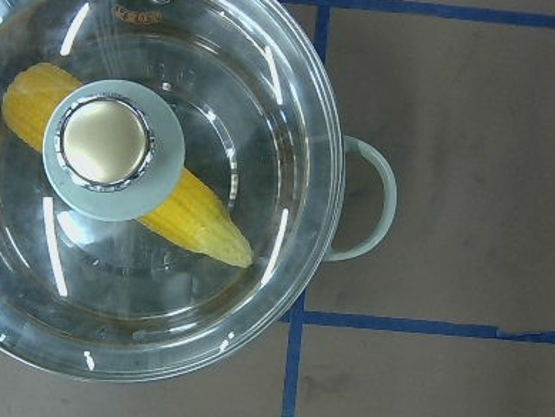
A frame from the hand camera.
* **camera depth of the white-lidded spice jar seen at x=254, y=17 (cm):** No white-lidded spice jar visible.
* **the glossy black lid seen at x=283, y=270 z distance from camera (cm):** No glossy black lid in view.
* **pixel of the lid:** x=199, y=220
